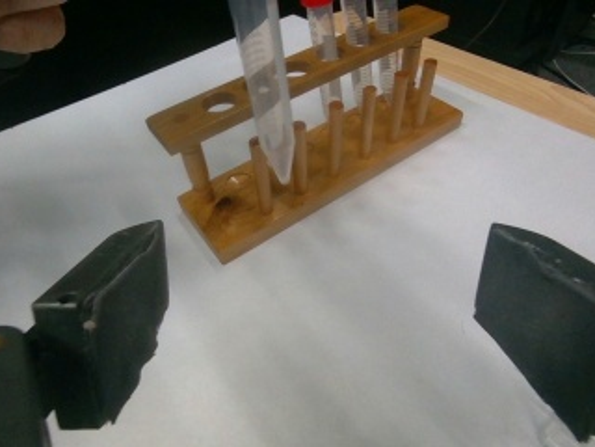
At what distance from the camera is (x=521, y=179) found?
30.9cm

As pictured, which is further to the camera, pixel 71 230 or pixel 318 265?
pixel 71 230

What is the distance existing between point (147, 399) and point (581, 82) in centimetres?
177.6

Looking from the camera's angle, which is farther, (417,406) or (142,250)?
(417,406)

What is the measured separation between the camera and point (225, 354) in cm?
23.0

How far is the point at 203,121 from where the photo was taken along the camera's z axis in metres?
0.239

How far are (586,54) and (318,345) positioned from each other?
1.904 meters

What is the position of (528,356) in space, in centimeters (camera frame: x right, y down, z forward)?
(4.5, 2.6, 8.1)

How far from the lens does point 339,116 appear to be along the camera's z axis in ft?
0.862

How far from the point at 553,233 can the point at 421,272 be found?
96mm

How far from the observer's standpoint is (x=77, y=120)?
0.409 m

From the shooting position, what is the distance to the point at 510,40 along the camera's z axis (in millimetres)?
1399

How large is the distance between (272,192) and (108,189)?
146mm

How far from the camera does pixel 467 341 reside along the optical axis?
228mm

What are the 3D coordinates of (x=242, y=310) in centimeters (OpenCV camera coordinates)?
(-3.4, 5.4, 25.0)

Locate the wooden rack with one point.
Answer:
[311,140]

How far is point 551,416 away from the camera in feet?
0.656

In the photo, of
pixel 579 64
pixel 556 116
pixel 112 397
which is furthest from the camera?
pixel 579 64
